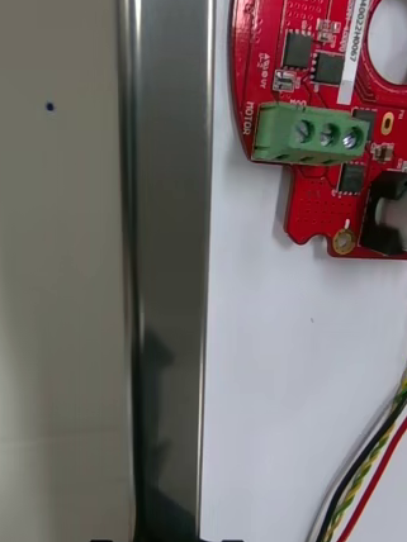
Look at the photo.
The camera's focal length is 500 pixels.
Prompt: The table at (1, 288) and the spot at (76, 302): distance? A rough figure will do.
Response: 18mm

Prompt: i need the depth for the spot at (93, 356)
A rough figure will do.
Response: 128mm

Prompt: At what distance from the camera does the spot at (235, 179) appear? A rough figure will do.
Response: 130mm

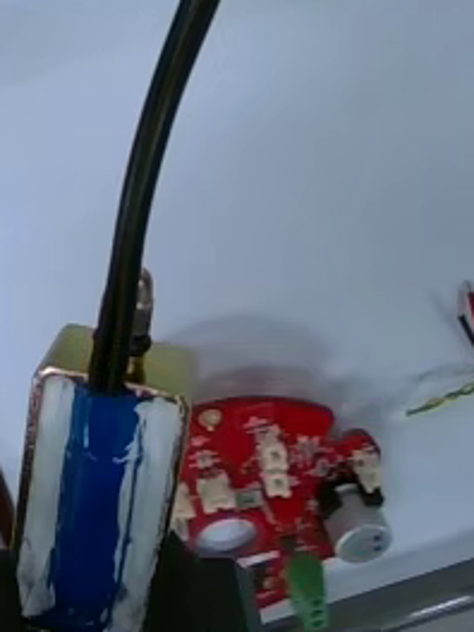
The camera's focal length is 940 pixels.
Prompt: The spot at (300, 446) and the spot at (257, 192): distance? A rough figure will do.
Response: 71mm

Prompt: i need the depth for the spot at (17, 46)
A rough figure will do.
Response: 208mm

Prompt: At what distance from the camera does the spot at (257, 192) appear? A rough figure will do.
Response: 242mm

